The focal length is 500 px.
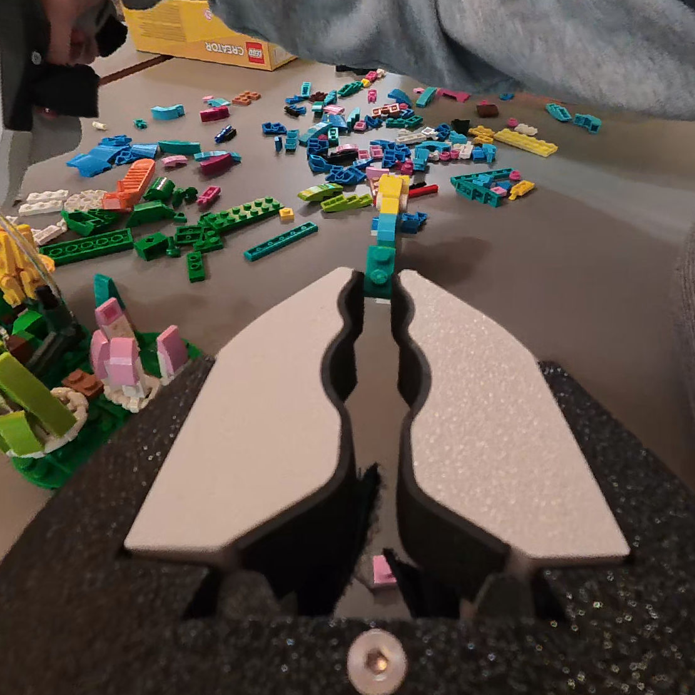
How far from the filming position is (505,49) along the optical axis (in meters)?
0.261

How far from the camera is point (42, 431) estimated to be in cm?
18.0

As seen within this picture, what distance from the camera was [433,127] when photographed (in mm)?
406

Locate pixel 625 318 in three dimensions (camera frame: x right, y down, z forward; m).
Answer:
(0.138, -0.016, 0.240)

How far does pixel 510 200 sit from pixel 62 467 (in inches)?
11.20

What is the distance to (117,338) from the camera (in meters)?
0.183

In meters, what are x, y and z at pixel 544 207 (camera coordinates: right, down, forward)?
(0.129, -0.093, 0.314)

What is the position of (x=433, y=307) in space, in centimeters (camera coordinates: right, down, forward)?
(1.9, -1.0, 10.8)

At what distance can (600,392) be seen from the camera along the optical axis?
21.1 cm

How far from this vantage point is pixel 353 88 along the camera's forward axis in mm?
464

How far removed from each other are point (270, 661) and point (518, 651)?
2.5cm

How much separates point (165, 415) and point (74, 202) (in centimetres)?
30.0

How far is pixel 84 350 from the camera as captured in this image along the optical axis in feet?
0.731

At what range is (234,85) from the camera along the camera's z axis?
49.0cm

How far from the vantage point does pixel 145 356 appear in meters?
0.218
